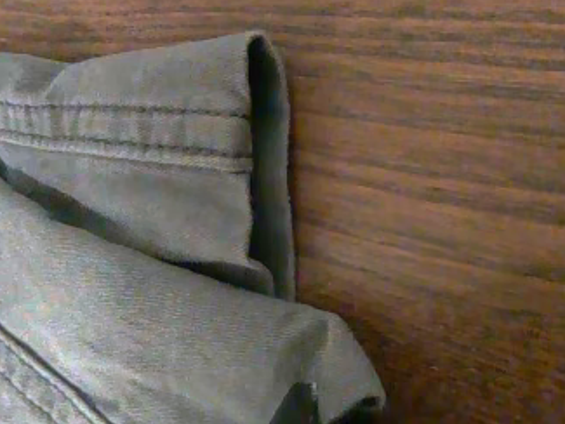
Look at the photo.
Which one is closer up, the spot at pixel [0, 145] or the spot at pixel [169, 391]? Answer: spot at pixel [169, 391]
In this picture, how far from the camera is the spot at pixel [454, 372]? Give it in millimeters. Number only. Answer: 89
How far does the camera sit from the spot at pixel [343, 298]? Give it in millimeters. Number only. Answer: 100
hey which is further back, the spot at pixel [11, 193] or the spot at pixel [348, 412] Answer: spot at pixel [11, 193]
